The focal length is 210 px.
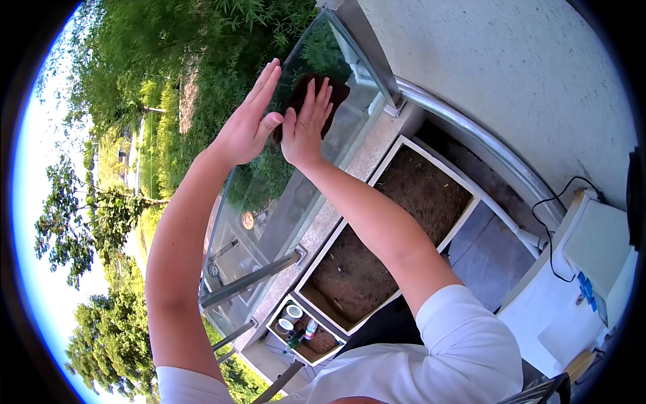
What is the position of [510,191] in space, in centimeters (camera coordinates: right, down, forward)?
(111.7, -5.4, 89.7)

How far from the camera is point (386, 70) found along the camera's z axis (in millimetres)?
475

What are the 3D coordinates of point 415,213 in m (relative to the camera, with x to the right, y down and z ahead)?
(0.403, 0.060, 0.895)

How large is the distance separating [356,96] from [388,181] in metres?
0.776

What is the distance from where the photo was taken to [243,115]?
0.851 feet

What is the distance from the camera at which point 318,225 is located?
3.194 ft

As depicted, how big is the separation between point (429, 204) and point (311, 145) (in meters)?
0.716

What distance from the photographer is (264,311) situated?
4.209 feet

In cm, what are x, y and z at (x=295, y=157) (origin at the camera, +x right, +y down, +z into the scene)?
(-6.0, -7.7, 36.8)

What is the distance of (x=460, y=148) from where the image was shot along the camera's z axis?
102.4cm

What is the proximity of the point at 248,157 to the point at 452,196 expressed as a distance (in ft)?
2.808

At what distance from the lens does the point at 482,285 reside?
38.28 inches

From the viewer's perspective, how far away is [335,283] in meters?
1.165

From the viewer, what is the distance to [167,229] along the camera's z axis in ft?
0.701

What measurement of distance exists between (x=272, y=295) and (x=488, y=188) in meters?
1.501

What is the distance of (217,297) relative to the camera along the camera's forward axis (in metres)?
0.570

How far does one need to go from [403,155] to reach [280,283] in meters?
0.983

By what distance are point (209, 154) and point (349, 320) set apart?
1.204m
